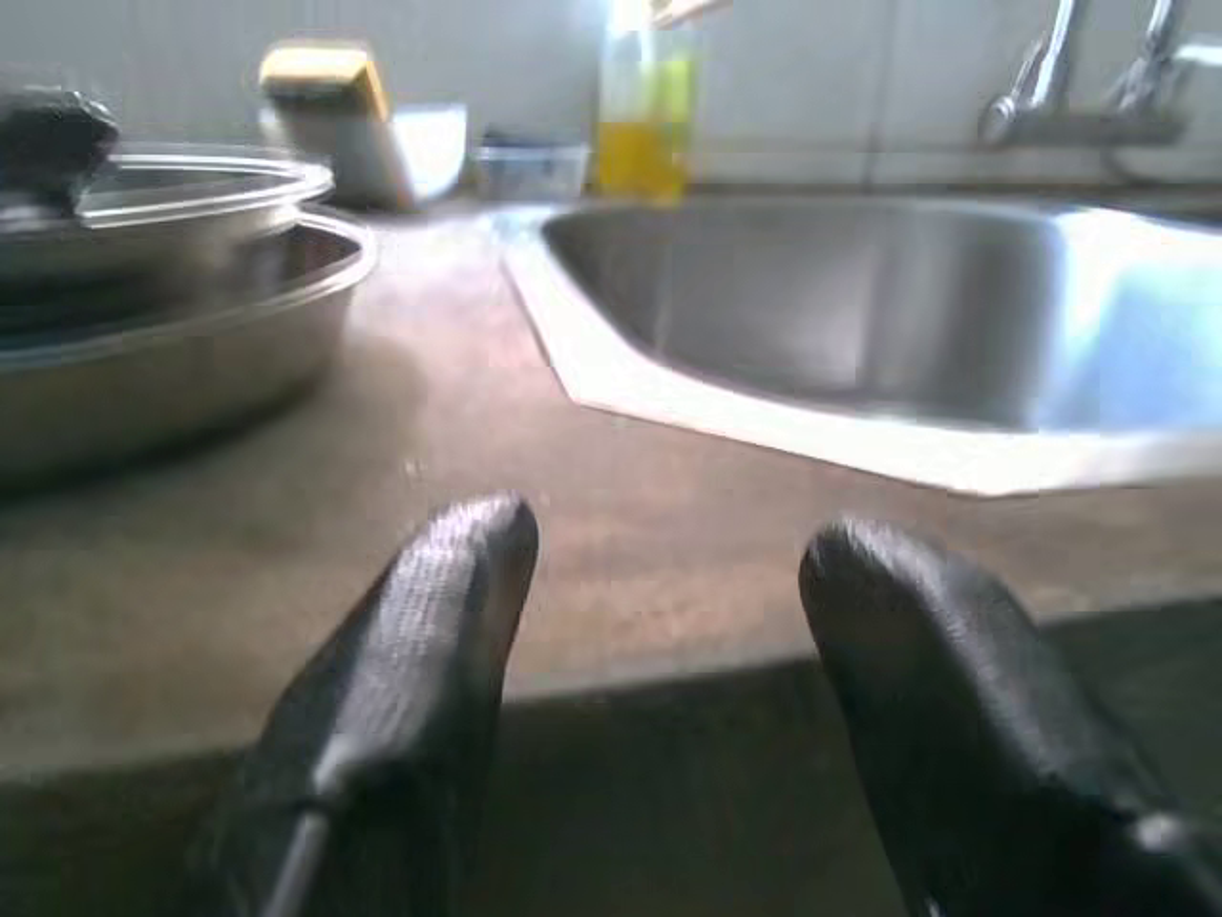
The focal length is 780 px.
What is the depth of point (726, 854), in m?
0.14
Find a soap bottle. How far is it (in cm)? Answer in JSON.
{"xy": [646, 86], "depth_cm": 56.1}
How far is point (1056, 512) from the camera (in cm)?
15.6
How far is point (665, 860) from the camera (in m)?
0.13
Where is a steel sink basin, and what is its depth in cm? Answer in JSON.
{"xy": [961, 344], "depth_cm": 64.8}
